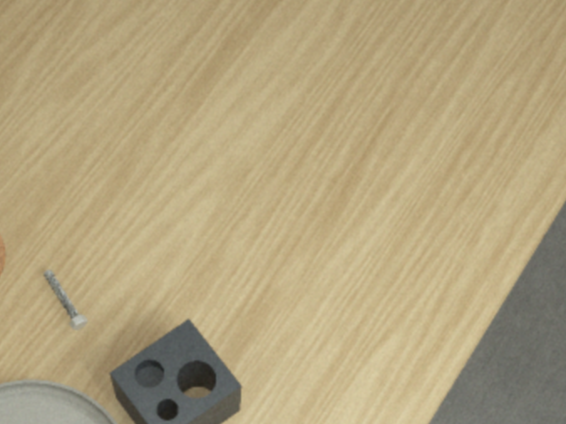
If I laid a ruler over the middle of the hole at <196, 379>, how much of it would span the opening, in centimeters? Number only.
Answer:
2.9
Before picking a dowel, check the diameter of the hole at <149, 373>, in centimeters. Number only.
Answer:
2.2
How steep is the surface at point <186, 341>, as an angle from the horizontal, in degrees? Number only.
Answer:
0
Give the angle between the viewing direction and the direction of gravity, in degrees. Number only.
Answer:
27
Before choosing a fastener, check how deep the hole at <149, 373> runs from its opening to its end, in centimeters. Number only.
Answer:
1.5
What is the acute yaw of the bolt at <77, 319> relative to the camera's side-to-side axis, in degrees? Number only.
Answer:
56
